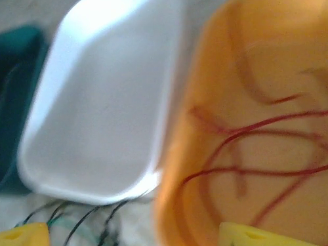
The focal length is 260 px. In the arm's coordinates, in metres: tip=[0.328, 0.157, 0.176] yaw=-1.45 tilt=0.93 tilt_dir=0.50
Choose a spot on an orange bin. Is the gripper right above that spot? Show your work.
Orange bin: pixel (179, 175)
Where the gripper would land: (214, 239)
Error right in the picture ≈ -0.017 m
Error up in the picture ≈ 0.052 m
Picture right, in the arm's axes = (cos(yaw), sin(yaw)) = (cos(-1.45), sin(-1.45)) = (0.121, -0.993)
Picture up, in the arm's axes = (-sin(yaw), cos(yaw)) = (0.993, 0.121)
Move = error right × picture right + error up × picture up = -0.017 × (0.121, -0.993) + 0.052 × (0.993, 0.121) = (0.050, 0.023) m
Target = tip + move = (0.328, 0.157) + (0.050, 0.023) = (0.378, 0.180) m
Distance to move = √(0.050² + 0.023²) = 0.055 m
Lined up (within 0.02 m)? 0.055 ≥ 0.02, so no
